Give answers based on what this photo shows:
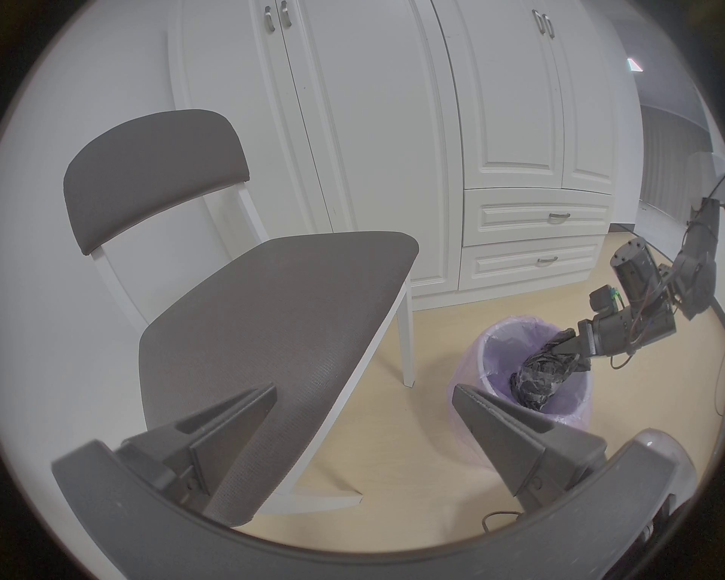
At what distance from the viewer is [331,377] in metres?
0.123

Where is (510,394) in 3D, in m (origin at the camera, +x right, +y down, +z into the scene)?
(0.286, 0.202, 0.291)

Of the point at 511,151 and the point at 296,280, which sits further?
the point at 511,151

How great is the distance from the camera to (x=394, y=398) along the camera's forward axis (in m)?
0.501

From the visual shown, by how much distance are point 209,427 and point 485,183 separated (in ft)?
2.250

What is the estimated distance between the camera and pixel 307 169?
1.543 ft

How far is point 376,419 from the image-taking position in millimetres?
461

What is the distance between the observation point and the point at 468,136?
39.6cm

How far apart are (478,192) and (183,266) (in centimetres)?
104.9

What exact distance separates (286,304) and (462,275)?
2.099 feet

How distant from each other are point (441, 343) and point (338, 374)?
1.916ft

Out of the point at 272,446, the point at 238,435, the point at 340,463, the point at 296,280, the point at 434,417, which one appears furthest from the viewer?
the point at 434,417

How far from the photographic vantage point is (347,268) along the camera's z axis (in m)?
0.229

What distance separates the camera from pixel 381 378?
0.563m

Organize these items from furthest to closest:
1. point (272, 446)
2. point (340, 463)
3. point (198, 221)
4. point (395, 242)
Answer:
point (198, 221) → point (340, 463) → point (395, 242) → point (272, 446)

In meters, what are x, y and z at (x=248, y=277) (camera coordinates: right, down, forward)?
(-0.172, -0.019, 0.269)

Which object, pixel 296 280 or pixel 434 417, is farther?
pixel 434 417

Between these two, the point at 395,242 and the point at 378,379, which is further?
the point at 378,379

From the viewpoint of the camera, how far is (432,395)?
48.3 cm

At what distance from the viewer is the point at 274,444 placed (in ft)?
0.285

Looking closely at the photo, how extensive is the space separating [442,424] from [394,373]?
207mm

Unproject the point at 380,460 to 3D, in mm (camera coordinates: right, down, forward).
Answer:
(43, 408, 372)

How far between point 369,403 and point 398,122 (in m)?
0.755
